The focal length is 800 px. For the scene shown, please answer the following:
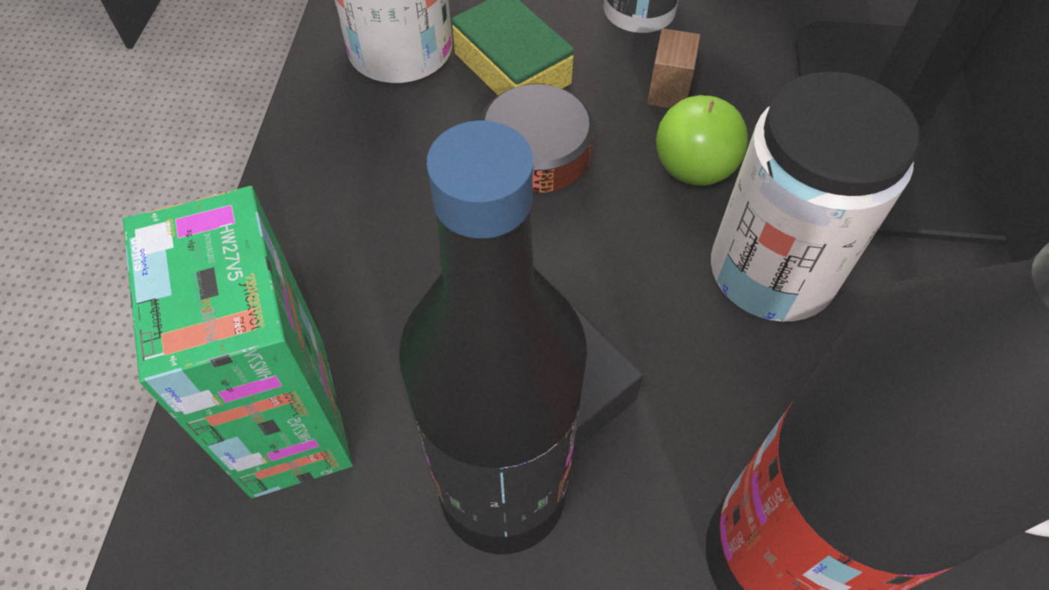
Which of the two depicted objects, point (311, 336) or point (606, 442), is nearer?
point (311, 336)

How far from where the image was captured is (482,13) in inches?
25.54

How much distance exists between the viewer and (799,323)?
1.783 feet

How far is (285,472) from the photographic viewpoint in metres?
0.465

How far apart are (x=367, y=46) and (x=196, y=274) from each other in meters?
0.318

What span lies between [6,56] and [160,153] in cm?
52.3

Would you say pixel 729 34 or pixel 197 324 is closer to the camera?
pixel 197 324

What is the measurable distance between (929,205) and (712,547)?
1.020 feet

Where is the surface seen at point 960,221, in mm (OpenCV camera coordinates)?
(313, -53, 576)

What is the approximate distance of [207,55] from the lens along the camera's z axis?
6.155ft

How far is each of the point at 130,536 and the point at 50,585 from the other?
0.994 metres

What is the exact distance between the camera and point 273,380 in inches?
14.76

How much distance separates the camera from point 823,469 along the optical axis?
29.0 cm

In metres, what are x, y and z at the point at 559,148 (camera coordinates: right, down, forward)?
(0.025, -0.106, 0.578)

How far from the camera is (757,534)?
0.369 m

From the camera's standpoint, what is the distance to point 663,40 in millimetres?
623

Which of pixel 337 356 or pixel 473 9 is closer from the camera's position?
pixel 337 356
